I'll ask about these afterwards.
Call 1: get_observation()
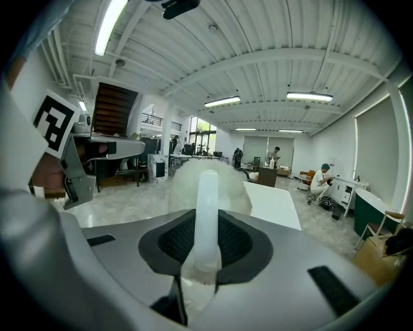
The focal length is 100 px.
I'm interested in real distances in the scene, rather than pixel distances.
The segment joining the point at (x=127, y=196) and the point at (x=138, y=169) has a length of 129 centimetres.
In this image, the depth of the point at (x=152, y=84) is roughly 228 centimetres.
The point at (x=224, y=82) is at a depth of 220 centimetres.
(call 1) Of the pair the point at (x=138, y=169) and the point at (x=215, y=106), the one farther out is the point at (x=215, y=106).
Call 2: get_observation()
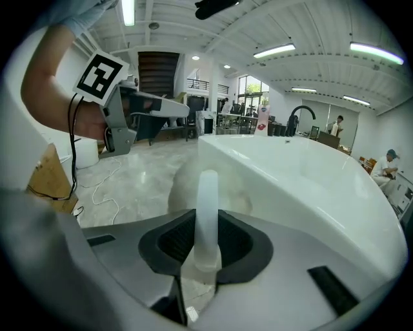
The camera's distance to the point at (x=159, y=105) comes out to 15 centimetres.
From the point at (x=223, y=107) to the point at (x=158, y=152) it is 328 centimetres.
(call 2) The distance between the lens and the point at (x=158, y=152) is 177 centimetres.
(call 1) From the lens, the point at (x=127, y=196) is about 158 centimetres away.
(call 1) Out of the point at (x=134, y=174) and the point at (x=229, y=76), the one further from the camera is the point at (x=134, y=174).
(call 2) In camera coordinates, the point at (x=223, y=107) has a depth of 370 centimetres.
